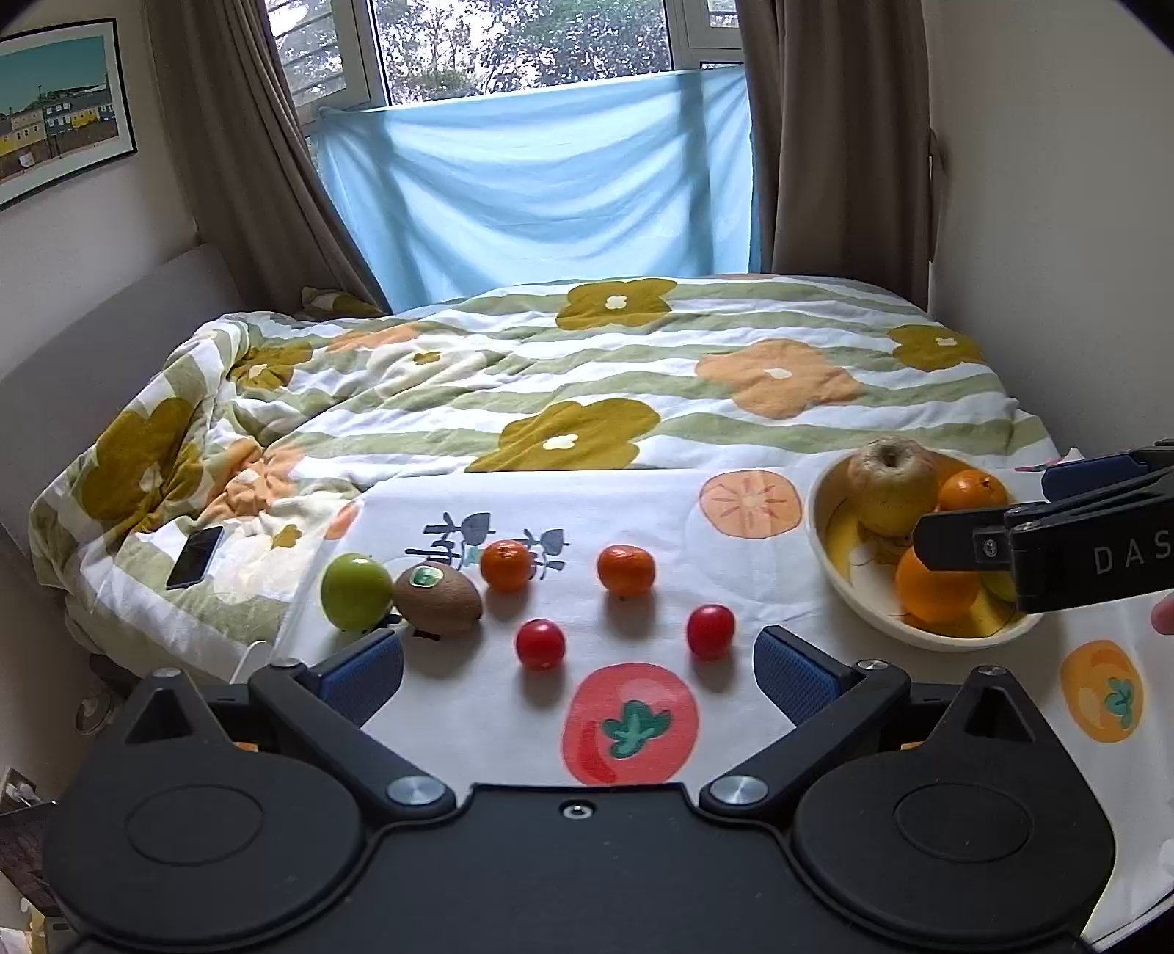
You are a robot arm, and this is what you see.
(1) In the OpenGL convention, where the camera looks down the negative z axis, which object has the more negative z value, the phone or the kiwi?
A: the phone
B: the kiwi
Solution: A: the phone
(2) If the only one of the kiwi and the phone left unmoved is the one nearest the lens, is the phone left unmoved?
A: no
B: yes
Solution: A: no
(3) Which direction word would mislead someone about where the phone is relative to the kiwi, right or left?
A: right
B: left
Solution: A: right
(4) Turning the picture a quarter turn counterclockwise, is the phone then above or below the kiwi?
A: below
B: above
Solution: A: below
